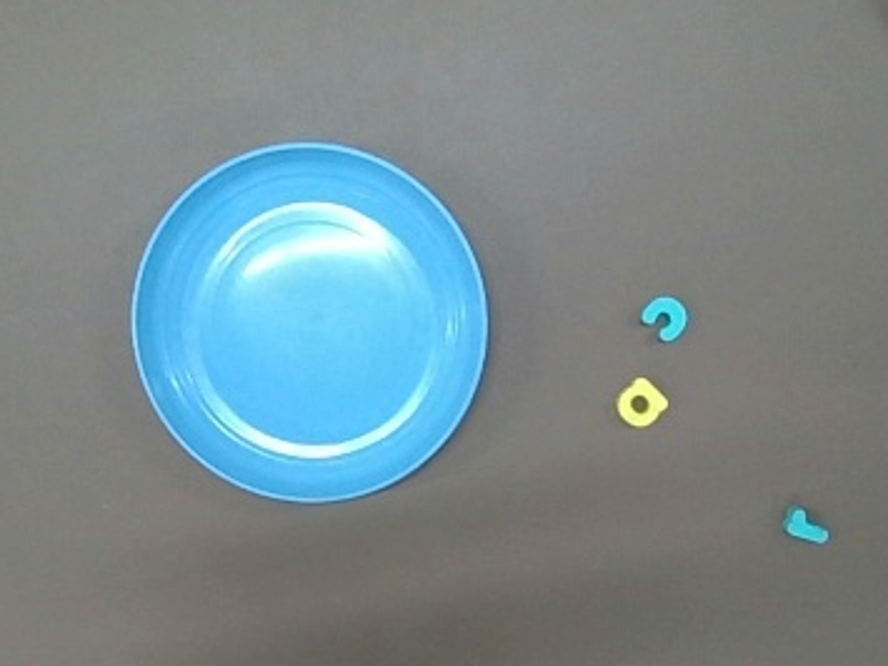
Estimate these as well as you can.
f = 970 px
Query: Give your best guess for how wide the blue plate is. I need it in cm. Roughly is fine.
Result: ~20 cm.
Query: Say the depth of the blue plate. I need it in cm. Roughly is fine.
Result: ~55 cm.
